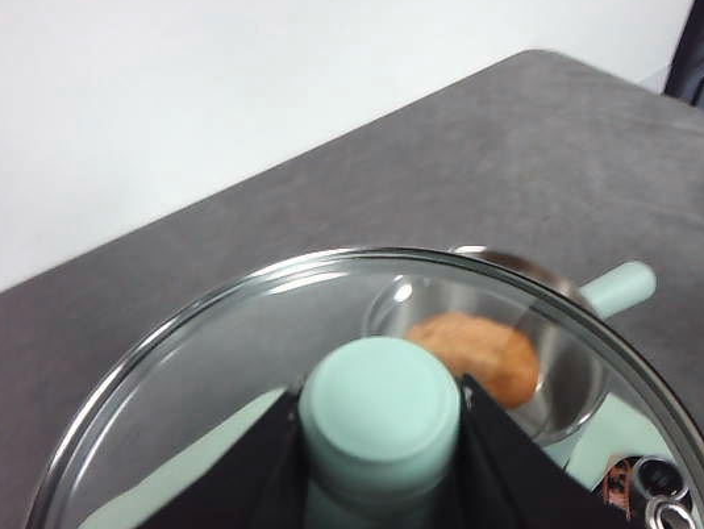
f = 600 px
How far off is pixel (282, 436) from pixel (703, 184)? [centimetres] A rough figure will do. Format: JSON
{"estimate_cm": 77}
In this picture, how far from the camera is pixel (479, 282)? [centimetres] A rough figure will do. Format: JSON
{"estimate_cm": 18}
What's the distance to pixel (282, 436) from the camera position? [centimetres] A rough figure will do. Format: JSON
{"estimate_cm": 10}
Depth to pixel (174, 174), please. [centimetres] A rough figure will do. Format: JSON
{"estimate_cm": 67}
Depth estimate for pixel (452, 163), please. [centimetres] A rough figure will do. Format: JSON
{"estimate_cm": 76}
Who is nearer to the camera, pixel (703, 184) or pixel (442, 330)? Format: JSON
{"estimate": "pixel (442, 330)"}
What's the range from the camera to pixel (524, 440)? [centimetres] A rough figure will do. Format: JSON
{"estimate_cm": 9}
